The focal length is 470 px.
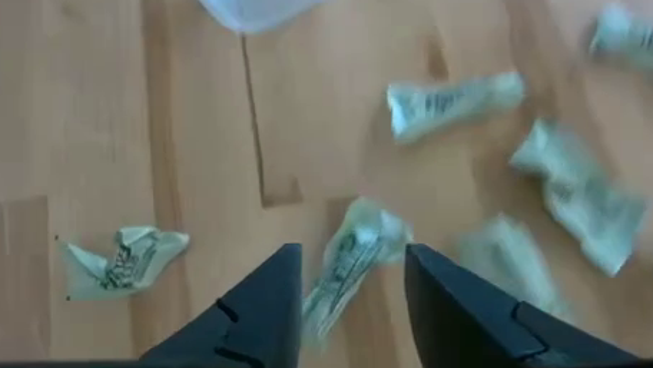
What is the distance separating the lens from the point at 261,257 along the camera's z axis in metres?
0.183

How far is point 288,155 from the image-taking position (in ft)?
0.637

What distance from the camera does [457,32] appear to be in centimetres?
20.9

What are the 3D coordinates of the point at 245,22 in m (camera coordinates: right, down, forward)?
(-0.036, -0.072, 0.208)

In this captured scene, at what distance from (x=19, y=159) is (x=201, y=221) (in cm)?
8.3

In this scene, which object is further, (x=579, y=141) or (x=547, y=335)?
(x=579, y=141)

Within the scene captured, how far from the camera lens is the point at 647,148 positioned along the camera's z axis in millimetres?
195

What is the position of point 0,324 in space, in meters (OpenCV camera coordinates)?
(-0.126, 0.054, 0.176)

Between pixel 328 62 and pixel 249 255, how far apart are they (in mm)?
90

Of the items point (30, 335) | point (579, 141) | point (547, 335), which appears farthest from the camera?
point (579, 141)

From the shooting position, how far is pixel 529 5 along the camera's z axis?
213 millimetres

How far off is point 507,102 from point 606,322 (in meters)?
0.093

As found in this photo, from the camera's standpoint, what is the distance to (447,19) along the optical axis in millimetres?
211

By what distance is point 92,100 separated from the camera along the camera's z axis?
0.657ft

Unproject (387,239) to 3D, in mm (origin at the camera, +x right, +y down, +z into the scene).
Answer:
(23, 21, 178)

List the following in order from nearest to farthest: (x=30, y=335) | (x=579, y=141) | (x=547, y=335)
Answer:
(x=547, y=335)
(x=30, y=335)
(x=579, y=141)

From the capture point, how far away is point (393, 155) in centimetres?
19.4

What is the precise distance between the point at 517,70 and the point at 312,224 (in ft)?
0.365

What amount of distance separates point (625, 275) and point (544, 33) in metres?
0.108

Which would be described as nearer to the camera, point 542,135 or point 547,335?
point 547,335

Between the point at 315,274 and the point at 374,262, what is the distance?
2.4cm

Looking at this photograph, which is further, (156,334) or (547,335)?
(156,334)

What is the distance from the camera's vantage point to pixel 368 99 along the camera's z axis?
0.201 m
